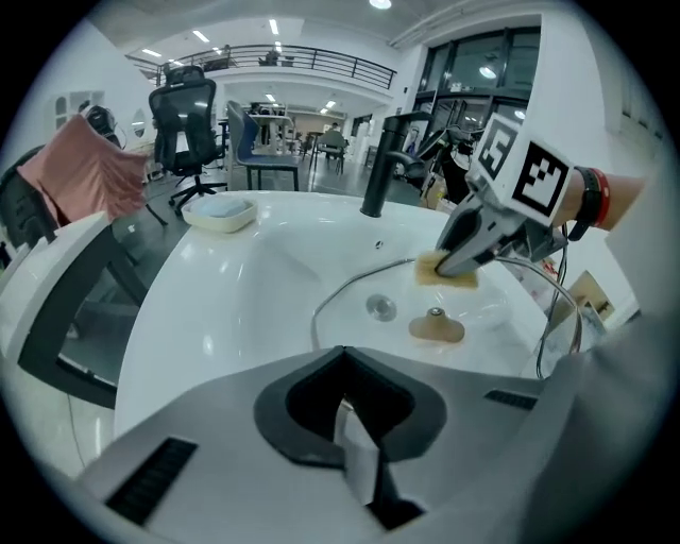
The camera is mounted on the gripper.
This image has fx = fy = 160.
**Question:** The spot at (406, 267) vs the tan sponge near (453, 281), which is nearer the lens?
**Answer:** the tan sponge near (453, 281)

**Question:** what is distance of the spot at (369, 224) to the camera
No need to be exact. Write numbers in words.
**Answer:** twenty-eight centimetres

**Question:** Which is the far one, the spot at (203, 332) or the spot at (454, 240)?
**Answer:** the spot at (454, 240)

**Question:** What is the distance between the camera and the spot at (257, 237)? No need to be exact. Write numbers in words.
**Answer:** twenty centimetres

